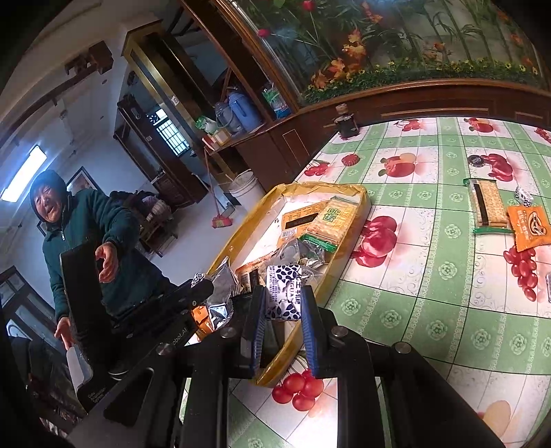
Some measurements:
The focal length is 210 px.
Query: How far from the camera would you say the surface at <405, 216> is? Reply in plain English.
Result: The estimated depth of the surface at <405, 216> from the camera is 10.2 in.
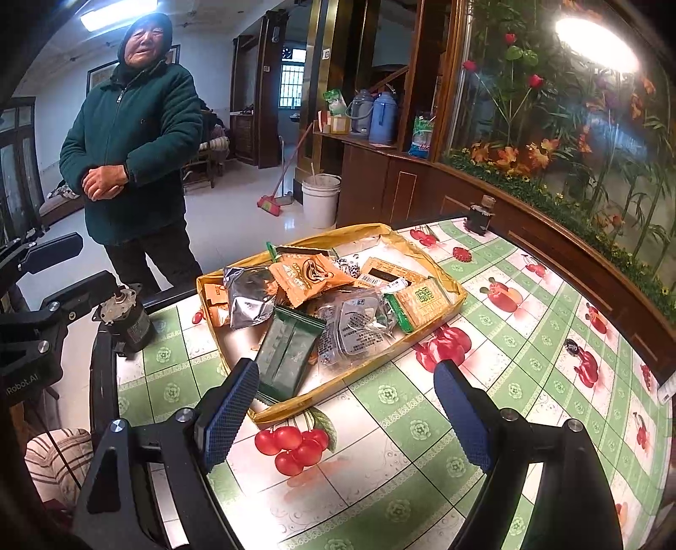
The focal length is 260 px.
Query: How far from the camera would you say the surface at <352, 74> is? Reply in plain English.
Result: The estimated depth of the surface at <352, 74> from the camera is 62.5 in.
